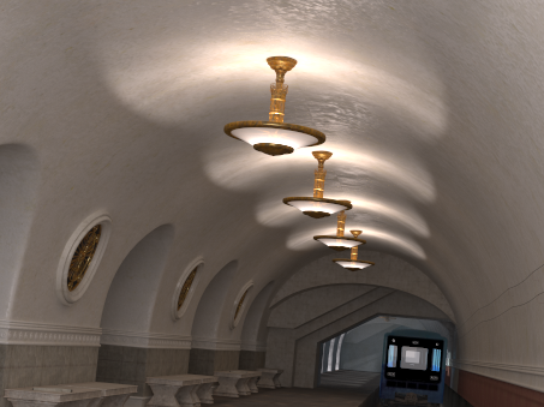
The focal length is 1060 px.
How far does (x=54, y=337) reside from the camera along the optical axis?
12675 millimetres

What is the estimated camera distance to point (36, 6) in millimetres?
8053

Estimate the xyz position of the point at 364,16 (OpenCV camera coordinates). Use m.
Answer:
(0.74, -1.49, 8.54)

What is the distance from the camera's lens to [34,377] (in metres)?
12.1

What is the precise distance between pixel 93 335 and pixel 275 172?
13.4 ft

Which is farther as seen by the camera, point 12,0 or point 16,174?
point 16,174

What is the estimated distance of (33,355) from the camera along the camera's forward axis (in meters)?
12.0

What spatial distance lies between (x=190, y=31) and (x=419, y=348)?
27410mm

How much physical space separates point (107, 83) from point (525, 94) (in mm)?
4313

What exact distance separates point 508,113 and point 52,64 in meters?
3.81

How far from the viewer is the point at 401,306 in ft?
103

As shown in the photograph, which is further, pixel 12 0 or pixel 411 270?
pixel 411 270

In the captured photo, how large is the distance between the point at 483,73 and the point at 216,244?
11.8 m

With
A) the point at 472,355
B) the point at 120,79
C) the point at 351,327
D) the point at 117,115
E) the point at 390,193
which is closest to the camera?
the point at 120,79

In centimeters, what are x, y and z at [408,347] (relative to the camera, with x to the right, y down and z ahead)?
(463, 487, 3565)

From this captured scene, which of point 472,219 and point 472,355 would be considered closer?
point 472,219

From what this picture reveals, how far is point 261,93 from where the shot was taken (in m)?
11.9

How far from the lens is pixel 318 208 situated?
15.0 meters

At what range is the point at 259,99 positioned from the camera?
12161 mm

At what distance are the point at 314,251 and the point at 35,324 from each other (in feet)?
52.9

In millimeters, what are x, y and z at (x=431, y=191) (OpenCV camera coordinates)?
(2257, -169, 14978)

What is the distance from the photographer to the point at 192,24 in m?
9.40

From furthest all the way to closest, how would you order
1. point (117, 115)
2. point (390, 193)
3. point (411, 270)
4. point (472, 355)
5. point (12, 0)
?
1. point (411, 270)
2. point (472, 355)
3. point (390, 193)
4. point (117, 115)
5. point (12, 0)
